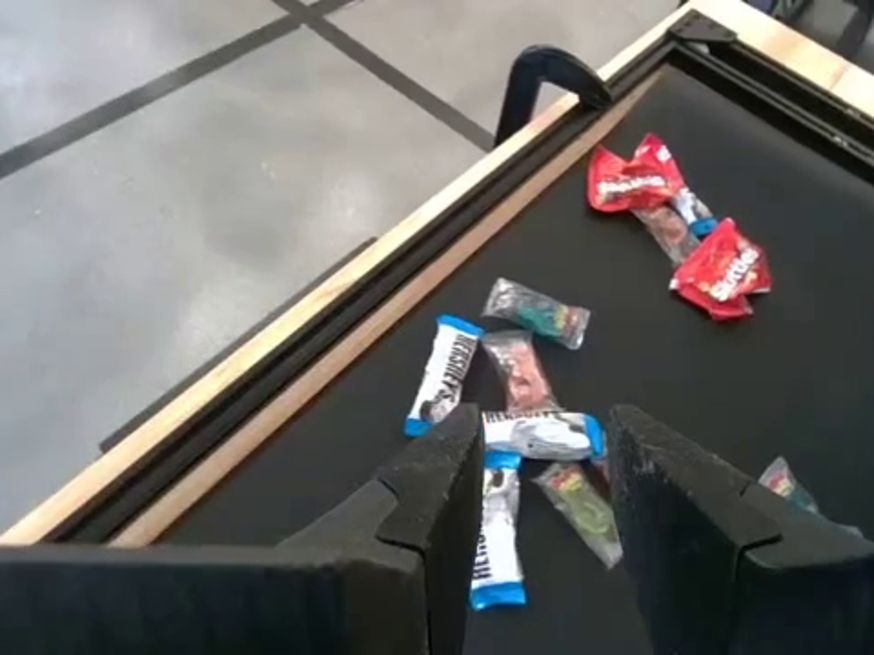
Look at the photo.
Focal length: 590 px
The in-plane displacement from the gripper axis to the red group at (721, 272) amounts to 6.7 inches to the right and 2.4 inches down.
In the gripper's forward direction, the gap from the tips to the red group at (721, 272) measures 14.4 inches.
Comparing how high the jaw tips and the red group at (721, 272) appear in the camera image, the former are lower.
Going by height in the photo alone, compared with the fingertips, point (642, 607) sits lower.
